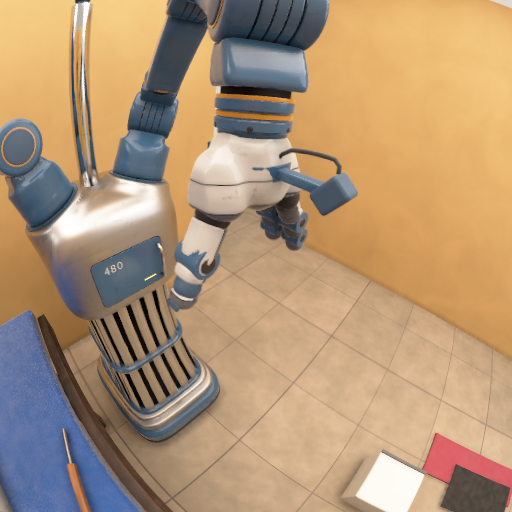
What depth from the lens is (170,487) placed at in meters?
0.741

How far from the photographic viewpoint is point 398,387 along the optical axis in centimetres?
120.9

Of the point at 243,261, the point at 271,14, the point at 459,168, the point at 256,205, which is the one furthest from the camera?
the point at 243,261

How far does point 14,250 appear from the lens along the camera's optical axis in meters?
0.797

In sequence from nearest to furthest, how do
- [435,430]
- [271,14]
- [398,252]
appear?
1. [271,14]
2. [435,430]
3. [398,252]

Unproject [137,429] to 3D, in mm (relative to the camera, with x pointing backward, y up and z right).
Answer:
(-837, -725, -495)

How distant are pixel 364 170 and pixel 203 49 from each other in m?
1.314

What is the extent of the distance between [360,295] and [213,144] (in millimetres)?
1897

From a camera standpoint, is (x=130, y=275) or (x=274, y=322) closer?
(x=130, y=275)

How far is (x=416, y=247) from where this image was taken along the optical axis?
5.334 feet

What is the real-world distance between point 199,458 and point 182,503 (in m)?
0.234

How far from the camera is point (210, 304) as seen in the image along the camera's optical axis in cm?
165.6

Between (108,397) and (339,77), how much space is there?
2.419 m

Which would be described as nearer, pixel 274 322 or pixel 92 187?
pixel 92 187

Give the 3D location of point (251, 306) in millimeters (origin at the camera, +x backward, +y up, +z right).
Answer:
(-1676, -330, -29)

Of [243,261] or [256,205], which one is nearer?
[256,205]

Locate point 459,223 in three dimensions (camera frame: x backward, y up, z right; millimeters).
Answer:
(-1341, 215, 1346)

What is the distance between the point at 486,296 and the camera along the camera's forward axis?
4.387ft

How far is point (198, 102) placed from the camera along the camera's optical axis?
1.234 metres

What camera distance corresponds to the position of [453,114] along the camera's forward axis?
108.8 cm

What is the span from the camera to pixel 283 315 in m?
1.634

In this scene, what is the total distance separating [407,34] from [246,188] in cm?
185.1

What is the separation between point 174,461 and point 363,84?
2381 millimetres
